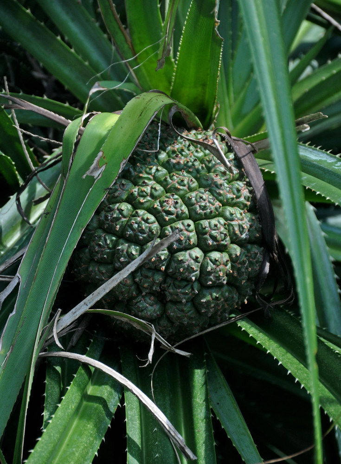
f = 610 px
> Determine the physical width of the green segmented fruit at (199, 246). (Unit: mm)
The true width of the green segmented fruit at (199, 246) is 161 millimeters.
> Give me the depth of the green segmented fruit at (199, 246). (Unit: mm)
From where the picture was taken, the green segmented fruit at (199, 246) is about 564 millimeters away.
